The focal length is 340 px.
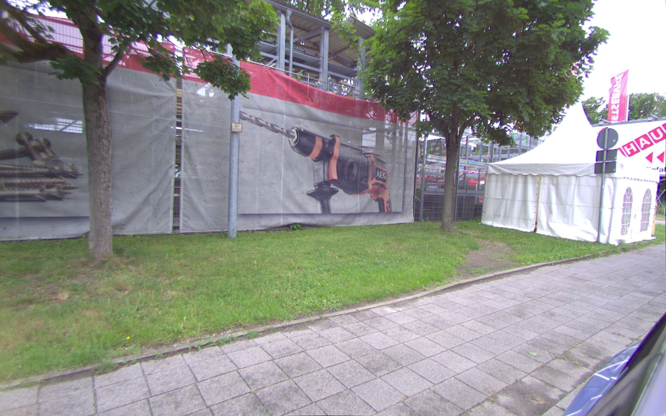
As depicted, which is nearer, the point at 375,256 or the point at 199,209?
the point at 375,256

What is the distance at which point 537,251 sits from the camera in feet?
25.5

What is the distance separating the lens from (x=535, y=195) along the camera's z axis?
1175 cm

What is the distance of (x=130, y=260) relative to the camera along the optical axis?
512 centimetres

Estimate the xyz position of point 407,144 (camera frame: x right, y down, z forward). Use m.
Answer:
(2.72, -1.98, 11.91)

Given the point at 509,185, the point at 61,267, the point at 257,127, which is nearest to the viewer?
the point at 61,267

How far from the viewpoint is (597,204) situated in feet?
33.8

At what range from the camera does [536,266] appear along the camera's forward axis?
6.52 meters

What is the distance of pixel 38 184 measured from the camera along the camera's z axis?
20.7ft

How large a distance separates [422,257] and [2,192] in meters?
7.59

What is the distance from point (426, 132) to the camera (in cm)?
1321

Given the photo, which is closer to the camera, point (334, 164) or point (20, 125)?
point (20, 125)

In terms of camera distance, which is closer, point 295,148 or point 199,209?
point 199,209

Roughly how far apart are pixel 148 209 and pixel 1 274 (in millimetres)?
3180

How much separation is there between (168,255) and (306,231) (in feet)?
12.9

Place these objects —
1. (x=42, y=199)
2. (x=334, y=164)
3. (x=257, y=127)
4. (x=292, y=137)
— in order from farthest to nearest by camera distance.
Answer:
(x=334, y=164)
(x=292, y=137)
(x=257, y=127)
(x=42, y=199)

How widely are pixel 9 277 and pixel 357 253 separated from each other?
16.7 feet

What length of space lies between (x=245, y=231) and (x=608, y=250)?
9.27m

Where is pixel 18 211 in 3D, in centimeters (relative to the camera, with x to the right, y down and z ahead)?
(-554, 12, 616)

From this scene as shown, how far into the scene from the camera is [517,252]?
7.84 metres

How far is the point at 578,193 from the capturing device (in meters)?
10.7

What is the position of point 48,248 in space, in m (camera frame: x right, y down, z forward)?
(-4.69, 0.72, 5.76)

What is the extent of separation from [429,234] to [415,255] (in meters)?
2.39
